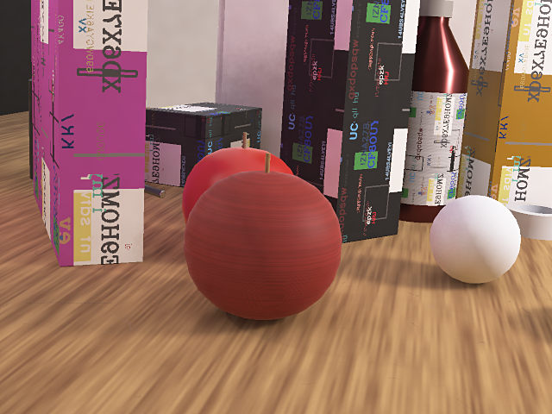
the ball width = 5.3 cm
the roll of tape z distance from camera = 59.6 cm
